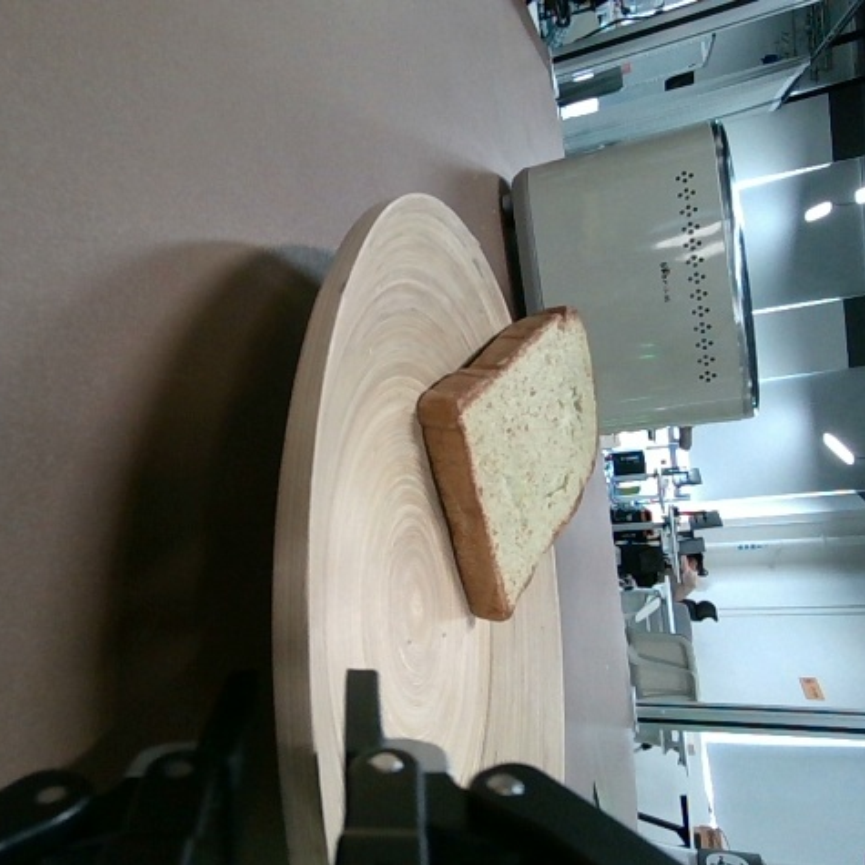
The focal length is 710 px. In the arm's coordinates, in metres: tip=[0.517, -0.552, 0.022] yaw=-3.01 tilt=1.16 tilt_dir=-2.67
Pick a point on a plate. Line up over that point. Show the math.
Plate: pixel (381, 547)
Going straight down, the gripper lands at: (205, 706)
Offset right in the picture ≈ 0.068 m
Offset up in the picture ≈ 0.043 m
Picture right, in the arm's axes = (cos(yaw), sin(yaw)) = (cos(-3.01), sin(-3.01)) = (-0.991, -0.131)
Picture up, in the arm's axes = (-sin(yaw), cos(yaw)) = (0.131, -0.991)
Move = offset right × picture right + offset up × picture up = 0.068 × (-0.991, -0.131) + 0.043 × (0.131, -0.991) = (-0.062, -0.052) m
Target = tip + move = (0.517, -0.552) + (-0.062, -0.052) = (0.455, -0.604) m
Length of the move = √((-0.062)² + (-0.052)²) = 0.081 m
Already lined up (within 0.02 m)? 0.081 ≥ 0.02, so no
